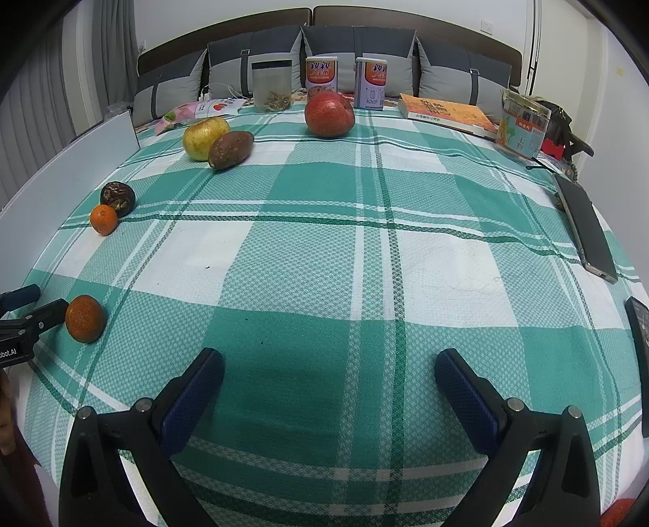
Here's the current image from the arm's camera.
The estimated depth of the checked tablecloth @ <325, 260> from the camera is 15.1 centimeters.
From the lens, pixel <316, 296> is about 13.4 centimeters away.
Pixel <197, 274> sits 14.4 centimeters from the camera.
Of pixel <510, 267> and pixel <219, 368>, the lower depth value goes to pixel <219, 368>.
